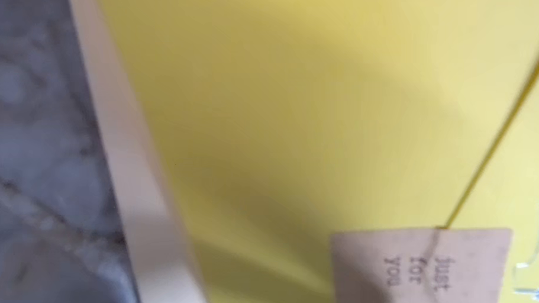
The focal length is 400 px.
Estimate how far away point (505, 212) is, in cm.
9.4
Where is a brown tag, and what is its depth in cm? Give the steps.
Pixel: (424, 270)
Edge pixels: (333, 272), (504, 270)
Size in pixels = sqrt((504 - 333)^2 + (272 - 270)^2) = 171 px
True size: about 4.4 cm
Depth = focal length * true size / size in pixels = 400 * 4.4 / 171 = 10.3 cm
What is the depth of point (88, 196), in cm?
8.9
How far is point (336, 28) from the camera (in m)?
0.073
